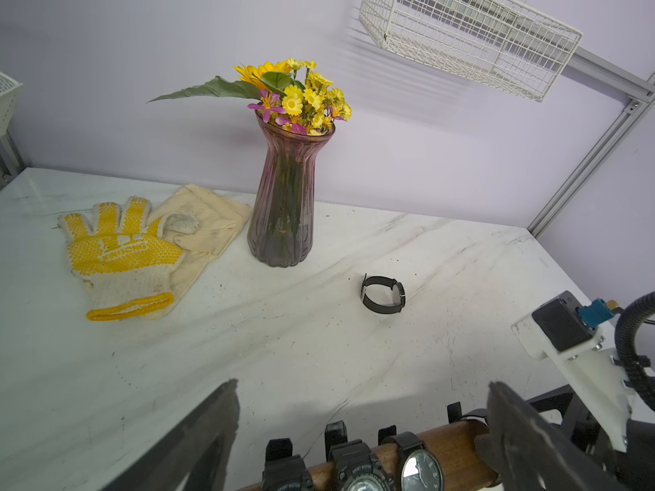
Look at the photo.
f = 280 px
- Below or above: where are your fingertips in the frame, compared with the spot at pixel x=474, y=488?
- Above
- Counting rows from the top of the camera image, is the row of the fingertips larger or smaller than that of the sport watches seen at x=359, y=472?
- Smaller
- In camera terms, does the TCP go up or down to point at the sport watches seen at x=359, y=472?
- Down
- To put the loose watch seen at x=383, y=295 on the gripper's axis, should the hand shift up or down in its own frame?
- Down
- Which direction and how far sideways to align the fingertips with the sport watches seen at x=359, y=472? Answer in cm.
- 0.5 centimeters left
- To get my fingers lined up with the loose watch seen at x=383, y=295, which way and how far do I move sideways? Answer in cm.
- 2.9 centimeters right
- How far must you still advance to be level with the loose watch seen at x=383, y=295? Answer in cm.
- 32.3 centimeters
